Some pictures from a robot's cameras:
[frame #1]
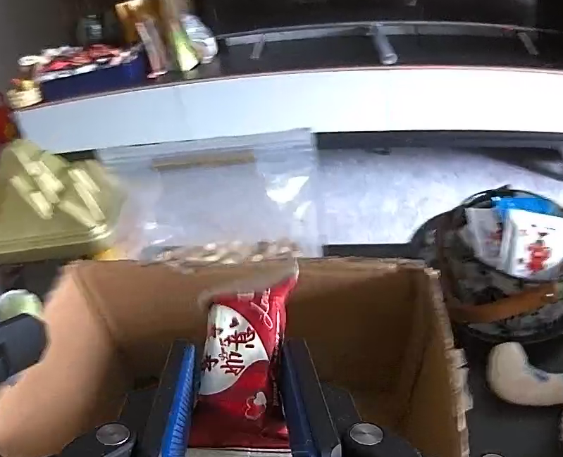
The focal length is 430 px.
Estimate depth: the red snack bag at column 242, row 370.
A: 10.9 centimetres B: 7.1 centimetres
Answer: A
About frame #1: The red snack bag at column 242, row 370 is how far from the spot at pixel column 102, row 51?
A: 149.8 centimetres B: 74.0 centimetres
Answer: A
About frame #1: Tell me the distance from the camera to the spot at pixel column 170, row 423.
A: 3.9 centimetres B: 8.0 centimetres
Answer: B
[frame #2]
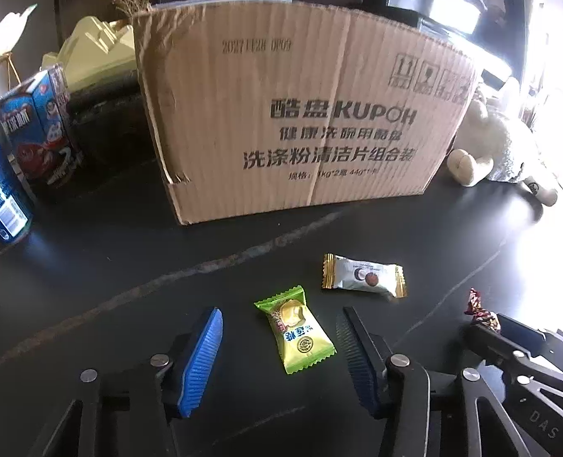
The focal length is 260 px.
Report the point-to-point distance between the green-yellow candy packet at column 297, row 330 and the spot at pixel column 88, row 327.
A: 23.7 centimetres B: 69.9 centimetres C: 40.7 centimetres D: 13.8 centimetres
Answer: D
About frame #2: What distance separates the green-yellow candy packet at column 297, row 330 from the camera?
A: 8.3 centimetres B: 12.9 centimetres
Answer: B
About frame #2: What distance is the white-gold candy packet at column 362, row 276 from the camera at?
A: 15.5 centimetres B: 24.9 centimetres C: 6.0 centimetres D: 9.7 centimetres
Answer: A
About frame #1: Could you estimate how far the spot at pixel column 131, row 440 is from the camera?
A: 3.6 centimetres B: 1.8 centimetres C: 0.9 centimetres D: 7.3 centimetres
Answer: D
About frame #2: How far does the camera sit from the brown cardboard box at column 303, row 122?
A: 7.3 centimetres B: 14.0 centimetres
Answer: B
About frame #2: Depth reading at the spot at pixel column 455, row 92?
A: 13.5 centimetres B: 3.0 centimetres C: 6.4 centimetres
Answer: A
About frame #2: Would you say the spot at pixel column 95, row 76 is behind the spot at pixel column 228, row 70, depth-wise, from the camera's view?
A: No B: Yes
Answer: B
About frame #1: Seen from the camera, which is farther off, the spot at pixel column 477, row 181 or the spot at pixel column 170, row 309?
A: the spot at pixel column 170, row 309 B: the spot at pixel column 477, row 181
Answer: B
